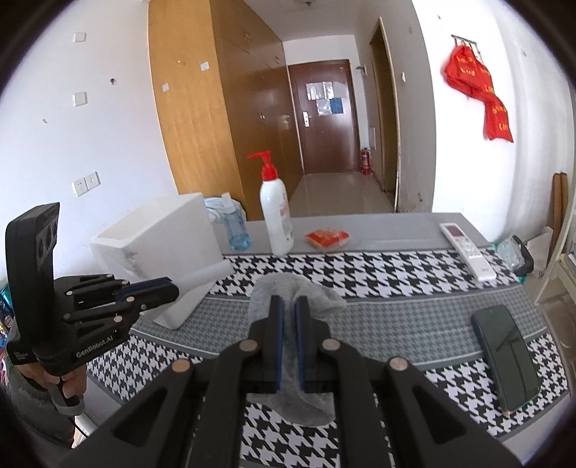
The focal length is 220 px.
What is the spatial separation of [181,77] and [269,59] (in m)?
1.519

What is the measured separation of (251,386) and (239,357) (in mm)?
12

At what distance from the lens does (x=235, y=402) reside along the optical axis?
0.048 m

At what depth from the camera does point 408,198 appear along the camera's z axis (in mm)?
1654

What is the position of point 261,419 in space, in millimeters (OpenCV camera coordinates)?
(-28, 183, 178)

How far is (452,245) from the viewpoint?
365 mm

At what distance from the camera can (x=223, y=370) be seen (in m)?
0.062

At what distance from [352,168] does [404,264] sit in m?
3.643

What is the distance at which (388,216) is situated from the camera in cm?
50.3

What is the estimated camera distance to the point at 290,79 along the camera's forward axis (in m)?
2.923

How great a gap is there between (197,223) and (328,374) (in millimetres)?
327

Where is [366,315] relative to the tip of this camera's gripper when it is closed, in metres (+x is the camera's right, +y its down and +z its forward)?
(0.106, 0.059, 0.150)

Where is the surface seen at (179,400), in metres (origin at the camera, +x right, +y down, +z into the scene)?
(-0.032, 0.046, 0.047)

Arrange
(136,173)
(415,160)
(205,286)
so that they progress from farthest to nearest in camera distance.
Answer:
(415,160) > (136,173) > (205,286)

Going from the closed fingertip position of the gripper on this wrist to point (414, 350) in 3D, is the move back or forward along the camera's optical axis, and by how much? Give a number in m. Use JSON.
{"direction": "forward", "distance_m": 0.085}

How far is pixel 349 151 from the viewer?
11.308 feet

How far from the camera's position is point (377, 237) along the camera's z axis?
438 millimetres

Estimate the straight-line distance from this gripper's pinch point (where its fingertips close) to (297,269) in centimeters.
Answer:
26.4

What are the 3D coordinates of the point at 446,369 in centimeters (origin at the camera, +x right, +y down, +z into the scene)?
(18.5, 14.5, 17.7)

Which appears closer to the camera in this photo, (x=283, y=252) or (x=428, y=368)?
(x=428, y=368)

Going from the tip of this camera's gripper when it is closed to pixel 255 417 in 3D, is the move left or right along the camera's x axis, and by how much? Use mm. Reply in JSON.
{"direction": "left", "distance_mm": 36}

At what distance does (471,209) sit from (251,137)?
1.725 m

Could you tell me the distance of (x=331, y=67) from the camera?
2.690 m

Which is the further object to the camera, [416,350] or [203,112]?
[203,112]

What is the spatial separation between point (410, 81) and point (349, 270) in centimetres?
157.2

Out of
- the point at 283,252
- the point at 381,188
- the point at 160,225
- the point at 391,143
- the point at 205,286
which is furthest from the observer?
the point at 381,188

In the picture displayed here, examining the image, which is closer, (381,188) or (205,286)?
(205,286)
